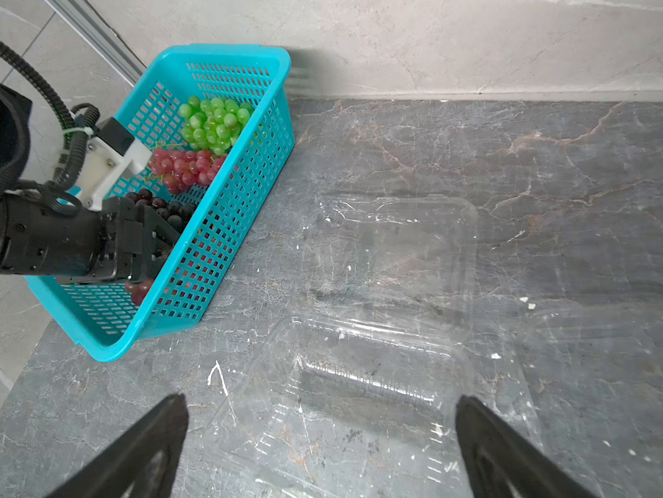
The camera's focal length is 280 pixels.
Before approaching the teal basket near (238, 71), the arm must first move 5 inches to the left and 5 inches up.
In the gripper's forward direction, the gap from the tips to the teal basket measures 14 inches.
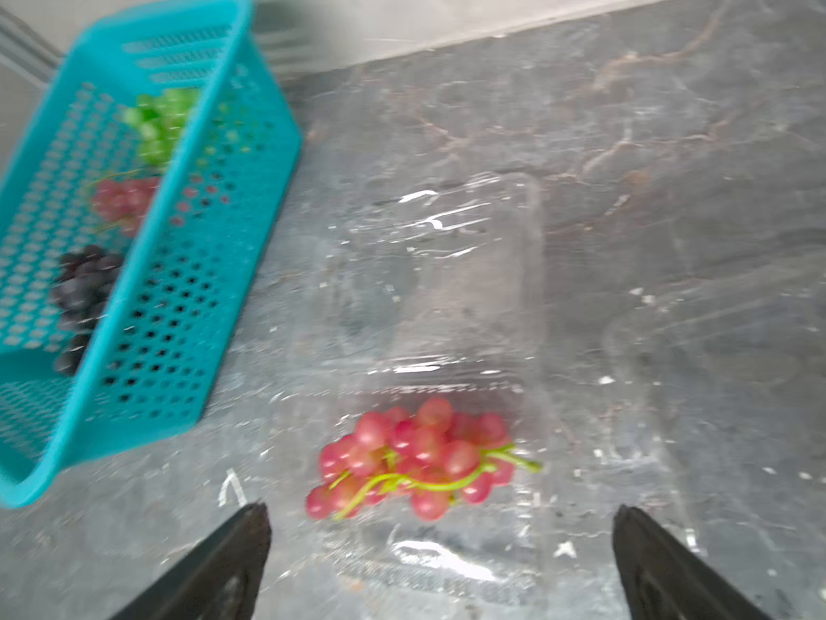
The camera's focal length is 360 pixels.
In the gripper's forward direction, the gap from the tips to the teal basket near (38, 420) measures 6 inches.
